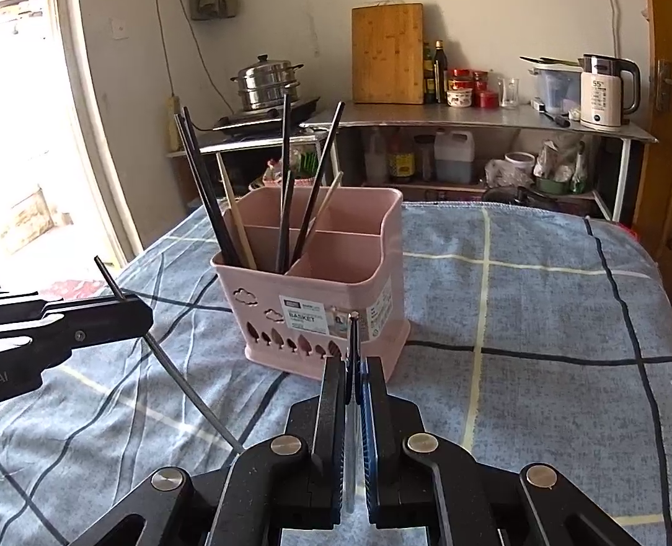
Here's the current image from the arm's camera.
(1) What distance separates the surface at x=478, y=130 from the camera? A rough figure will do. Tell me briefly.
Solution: The surface at x=478, y=130 sits about 141 cm away.
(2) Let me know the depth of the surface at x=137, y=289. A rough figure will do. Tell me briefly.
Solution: Somewhere near 50 cm.
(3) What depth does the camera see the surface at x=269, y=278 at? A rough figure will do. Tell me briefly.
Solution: Approximately 28 cm.
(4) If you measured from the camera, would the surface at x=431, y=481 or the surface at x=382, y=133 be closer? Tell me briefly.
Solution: Closer: the surface at x=431, y=481
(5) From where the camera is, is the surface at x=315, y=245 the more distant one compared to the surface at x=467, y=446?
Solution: Yes
